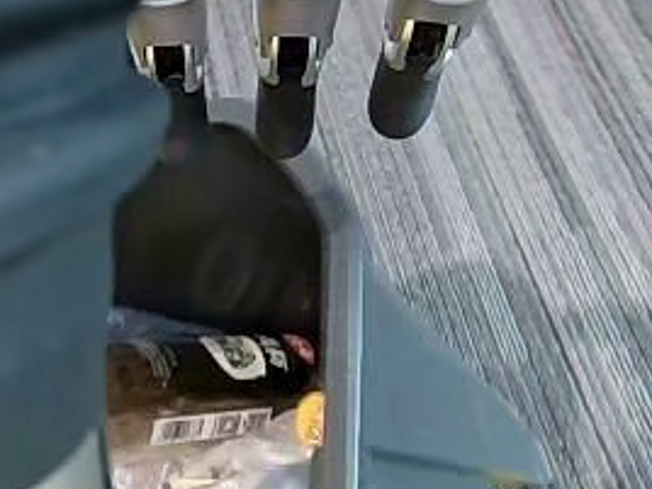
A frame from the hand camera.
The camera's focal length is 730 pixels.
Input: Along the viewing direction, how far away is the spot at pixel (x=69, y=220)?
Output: about 5.8 centimeters
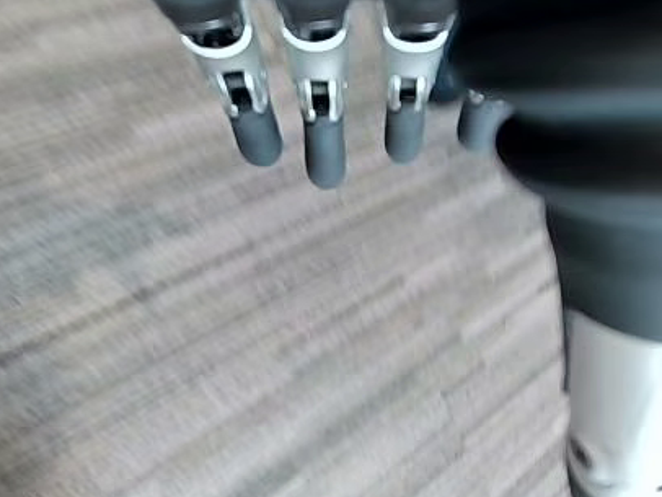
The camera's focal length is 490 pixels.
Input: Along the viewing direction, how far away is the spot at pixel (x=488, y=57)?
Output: about 5.9 centimeters
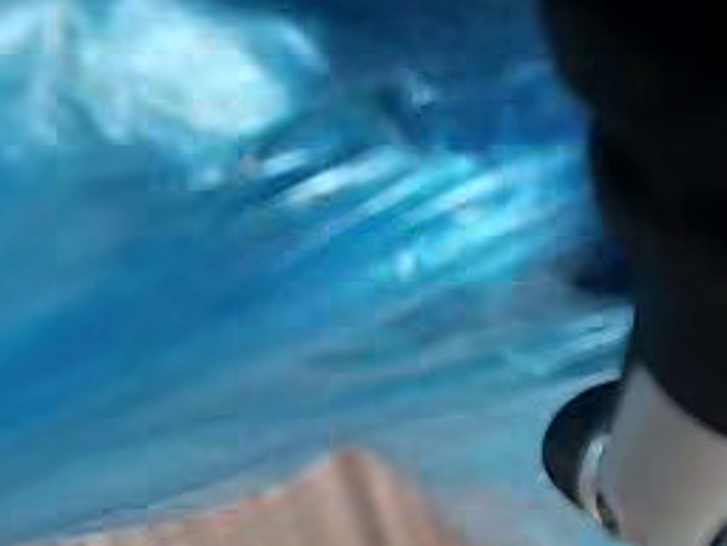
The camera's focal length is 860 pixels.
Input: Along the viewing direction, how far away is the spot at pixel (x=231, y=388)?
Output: about 12.9 centimeters
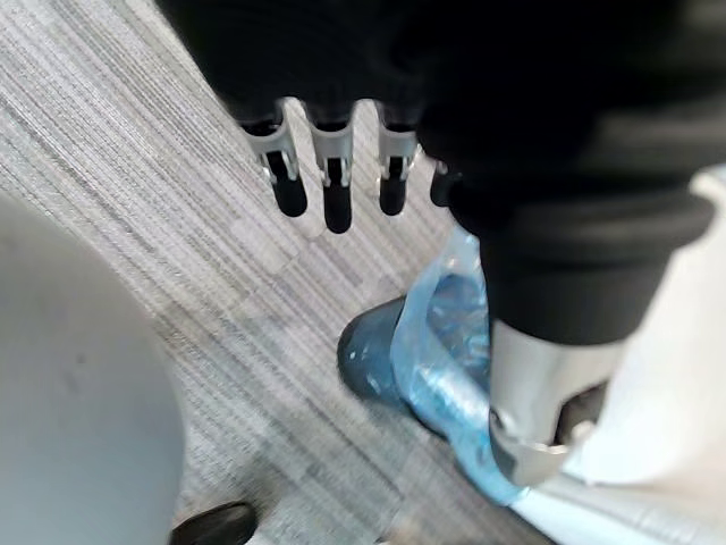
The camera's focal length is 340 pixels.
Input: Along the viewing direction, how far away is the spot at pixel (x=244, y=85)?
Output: about 7.7 centimeters
